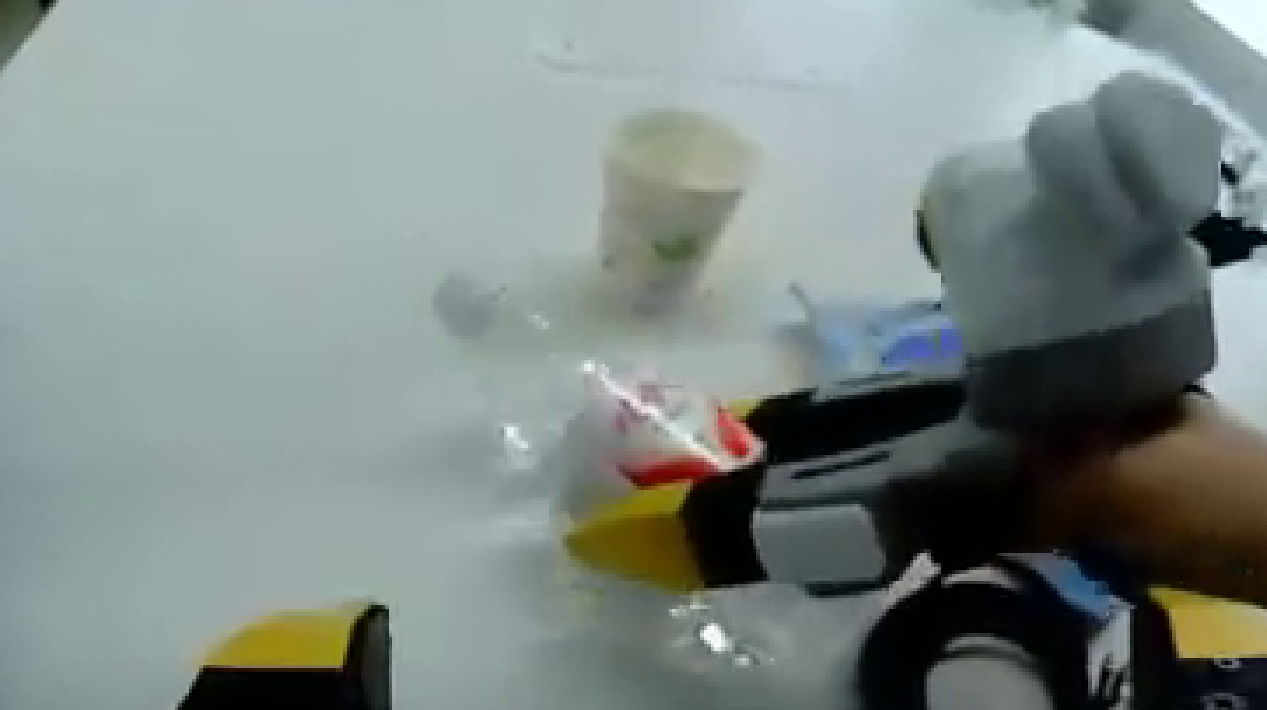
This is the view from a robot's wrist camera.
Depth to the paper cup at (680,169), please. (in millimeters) 350 mm
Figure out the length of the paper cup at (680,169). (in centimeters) 9.7 cm
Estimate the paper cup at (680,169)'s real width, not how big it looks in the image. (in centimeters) 5.6 cm
